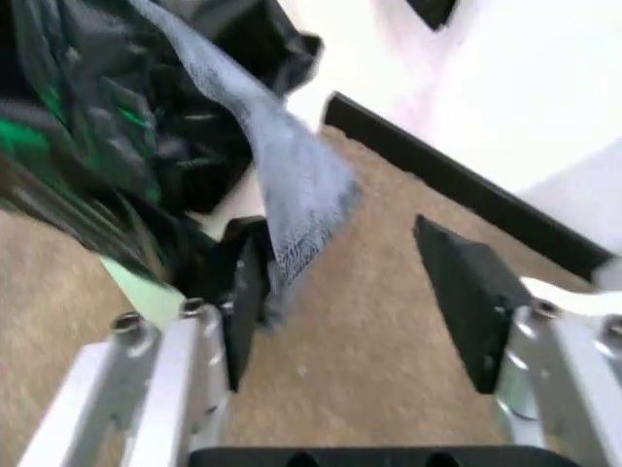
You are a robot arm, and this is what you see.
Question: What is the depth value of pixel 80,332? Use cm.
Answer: Somewhere near 35 centimeters.

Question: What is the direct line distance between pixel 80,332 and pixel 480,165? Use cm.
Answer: Close to 55 centimeters.

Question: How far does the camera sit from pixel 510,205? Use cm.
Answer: That's 49 centimeters.

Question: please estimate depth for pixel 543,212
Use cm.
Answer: About 47 centimeters.

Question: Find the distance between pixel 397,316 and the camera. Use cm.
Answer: Depth: 43 centimeters.

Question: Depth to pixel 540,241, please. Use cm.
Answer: Roughly 50 centimeters from the viewpoint.

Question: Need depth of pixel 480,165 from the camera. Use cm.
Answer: Its depth is about 48 centimeters.

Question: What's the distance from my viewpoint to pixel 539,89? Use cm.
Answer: It's about 38 centimeters away.

